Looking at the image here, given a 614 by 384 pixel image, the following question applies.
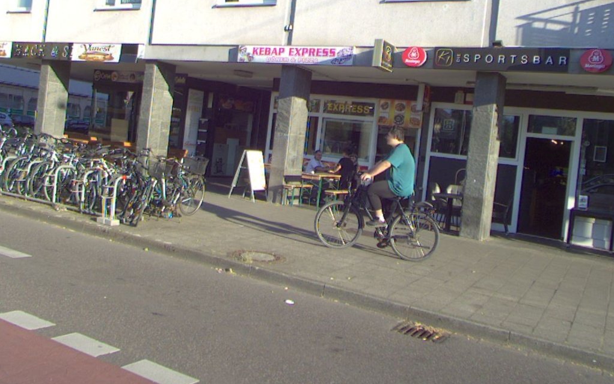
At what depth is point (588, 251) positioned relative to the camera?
1203 cm

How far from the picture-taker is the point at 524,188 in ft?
45.7

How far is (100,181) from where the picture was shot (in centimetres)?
916

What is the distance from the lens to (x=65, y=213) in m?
9.35

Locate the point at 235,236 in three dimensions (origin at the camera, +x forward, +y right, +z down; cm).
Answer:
(911, -110, 65)

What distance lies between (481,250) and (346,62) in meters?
4.65

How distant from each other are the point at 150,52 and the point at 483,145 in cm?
891

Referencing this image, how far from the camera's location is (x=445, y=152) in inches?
617

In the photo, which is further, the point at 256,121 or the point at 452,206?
the point at 256,121

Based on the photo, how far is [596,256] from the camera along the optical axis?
11.4 meters

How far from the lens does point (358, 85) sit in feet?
50.0

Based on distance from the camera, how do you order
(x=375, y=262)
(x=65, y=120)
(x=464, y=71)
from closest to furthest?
(x=375, y=262), (x=464, y=71), (x=65, y=120)

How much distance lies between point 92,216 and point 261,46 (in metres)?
6.00

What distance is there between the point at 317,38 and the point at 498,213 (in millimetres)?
5378

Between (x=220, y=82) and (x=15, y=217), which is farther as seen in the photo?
(x=220, y=82)

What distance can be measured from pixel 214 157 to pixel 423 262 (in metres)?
11.4

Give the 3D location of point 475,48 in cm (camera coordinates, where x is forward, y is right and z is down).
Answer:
(1133, 319, -264)

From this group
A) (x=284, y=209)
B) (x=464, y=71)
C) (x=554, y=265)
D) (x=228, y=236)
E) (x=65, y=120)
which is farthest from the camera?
(x=65, y=120)

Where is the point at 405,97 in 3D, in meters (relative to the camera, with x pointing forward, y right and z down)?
(14.66, 2.41, -2.24)

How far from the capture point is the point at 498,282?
26.6 feet

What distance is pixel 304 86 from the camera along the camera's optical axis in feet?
45.4

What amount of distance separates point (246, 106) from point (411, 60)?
29.6 feet

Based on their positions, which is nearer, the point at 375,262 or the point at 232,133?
the point at 375,262
